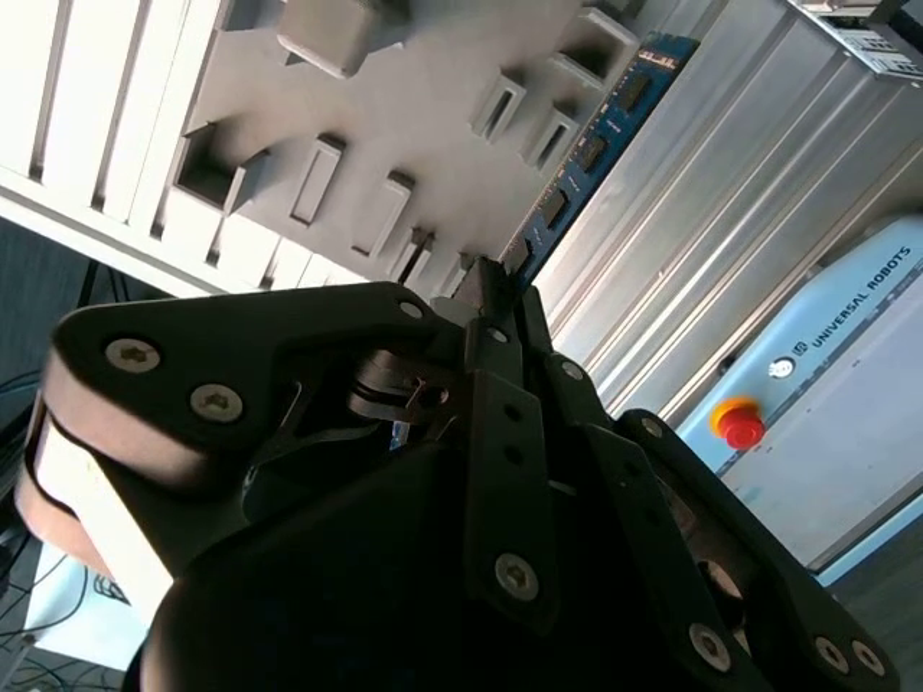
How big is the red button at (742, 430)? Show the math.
Physical span ≈ 2.9 cm
Endpoints: (732, 410), (750, 447)
Span in the image = sqrt((750 - 732)^2 + (447 - 410)^2) = 41 px
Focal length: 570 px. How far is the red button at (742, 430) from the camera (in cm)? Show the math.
Depth = focal length * physical span / span in the image = 570 * 2.9 / 41 = 40.3 cm
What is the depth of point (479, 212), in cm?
37.1
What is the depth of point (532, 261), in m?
0.16
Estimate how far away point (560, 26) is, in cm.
31.6
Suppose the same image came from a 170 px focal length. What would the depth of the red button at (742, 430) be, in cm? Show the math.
Depth = focal length * physical span / span in the image = 170 * 2.9 / 41 = 12.0 cm
